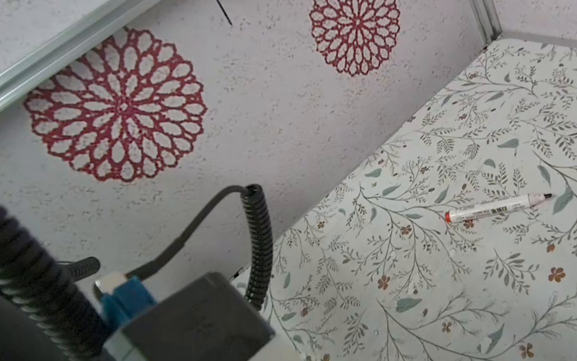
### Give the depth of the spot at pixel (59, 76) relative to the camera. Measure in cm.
It's about 63.1 centimetres away.

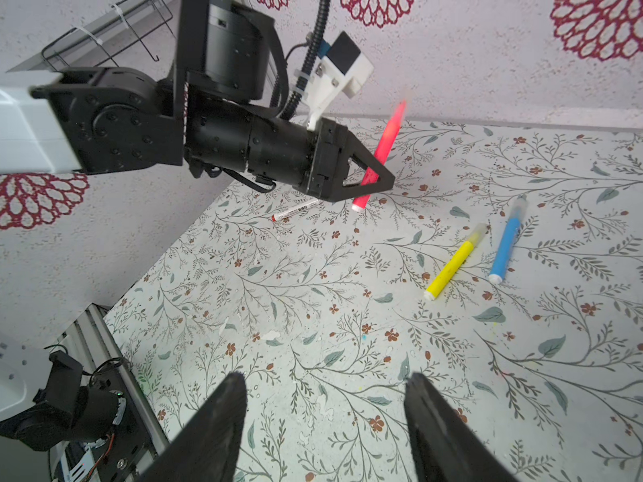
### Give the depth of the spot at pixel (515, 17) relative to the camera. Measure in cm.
It's about 41.3 centimetres away.

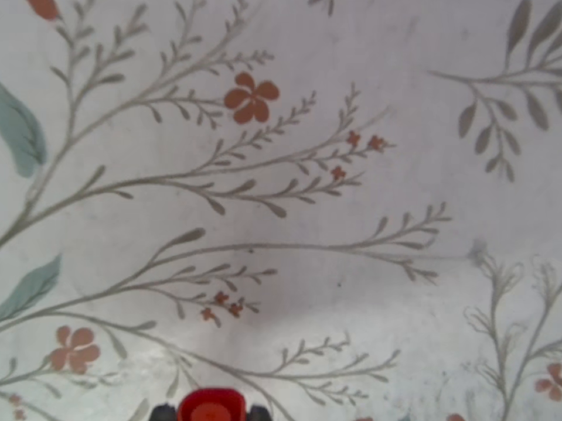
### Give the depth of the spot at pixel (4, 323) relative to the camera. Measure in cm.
It's about 11.0 centimetres away.

